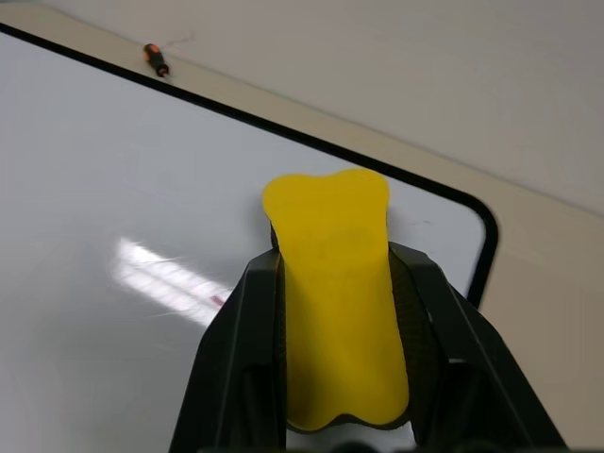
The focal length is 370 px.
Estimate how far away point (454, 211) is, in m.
0.122
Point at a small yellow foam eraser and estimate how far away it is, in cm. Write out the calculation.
Location: (336, 293)
Edge pixels: (323, 176), (348, 414)
Apparent span = √((348 - 323)² + (414 - 176)²) = 239 px
Physical span ≈ 6.1 cm
Depth = focal length × physical span / apparent span = 370 × 6.1 / 239 = 9.4 cm
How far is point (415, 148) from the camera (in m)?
0.140
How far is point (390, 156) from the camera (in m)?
0.138
